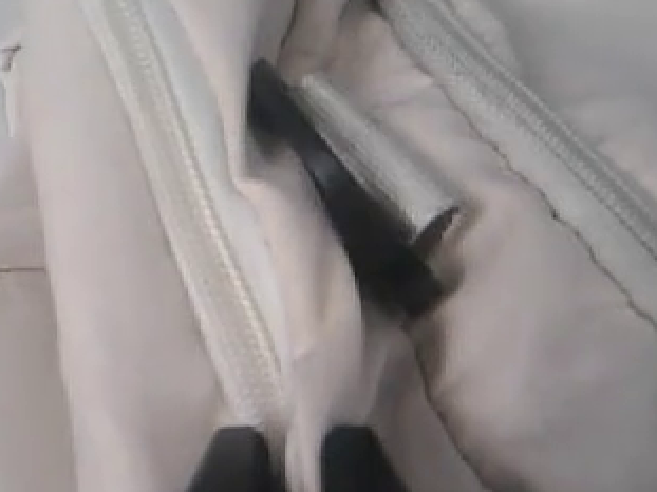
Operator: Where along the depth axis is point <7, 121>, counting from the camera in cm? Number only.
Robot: 32.3
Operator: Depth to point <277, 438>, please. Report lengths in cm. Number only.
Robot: 11.4
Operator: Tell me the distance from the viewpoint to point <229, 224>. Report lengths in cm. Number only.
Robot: 13.2
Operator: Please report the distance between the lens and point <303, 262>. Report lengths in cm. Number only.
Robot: 12.6
